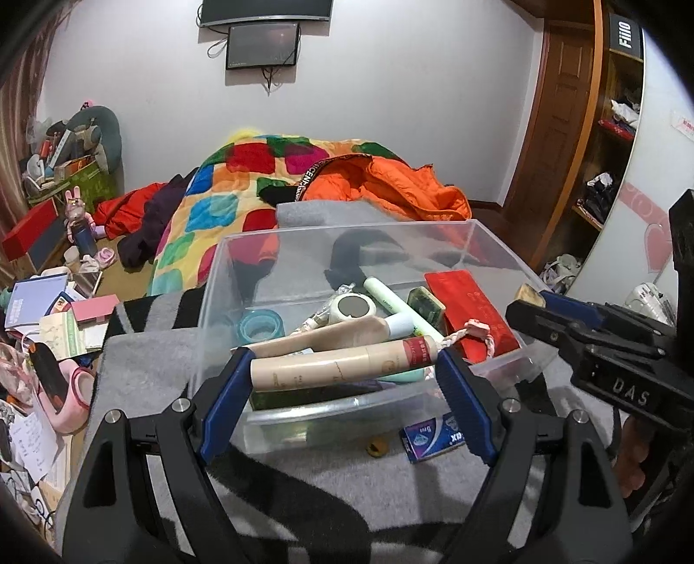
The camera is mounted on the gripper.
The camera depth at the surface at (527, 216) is 1840 mm.
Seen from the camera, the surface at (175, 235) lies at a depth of 511 mm.
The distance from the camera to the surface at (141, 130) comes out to 1078 mm.
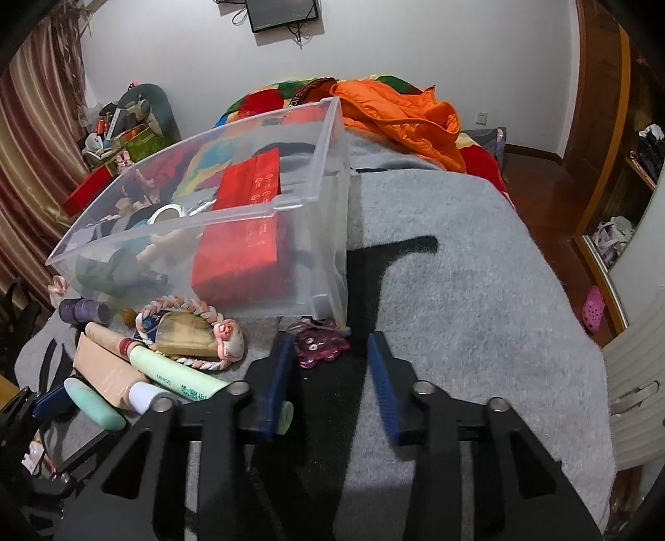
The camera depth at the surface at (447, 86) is 1204 mm.
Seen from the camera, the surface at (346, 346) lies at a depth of 121 mm.
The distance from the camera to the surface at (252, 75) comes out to 1231 mm.
